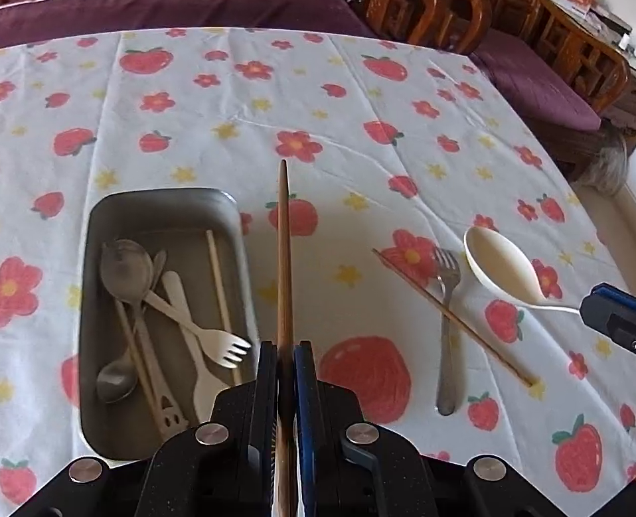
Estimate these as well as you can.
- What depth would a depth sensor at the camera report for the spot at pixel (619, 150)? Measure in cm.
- 142.6 cm
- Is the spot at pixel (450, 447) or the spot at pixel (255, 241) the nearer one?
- The spot at pixel (450, 447)
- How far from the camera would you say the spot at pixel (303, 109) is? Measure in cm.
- 50.4 cm
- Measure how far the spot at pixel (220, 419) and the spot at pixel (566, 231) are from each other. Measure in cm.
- 56.3 cm
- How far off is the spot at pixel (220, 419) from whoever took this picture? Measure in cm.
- 8.8 cm
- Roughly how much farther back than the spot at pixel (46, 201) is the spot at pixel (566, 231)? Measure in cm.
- 16.1 cm
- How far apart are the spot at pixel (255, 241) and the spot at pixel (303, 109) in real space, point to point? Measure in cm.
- 22.3 cm
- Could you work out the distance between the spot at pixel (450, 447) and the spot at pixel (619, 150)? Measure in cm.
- 179.8 cm
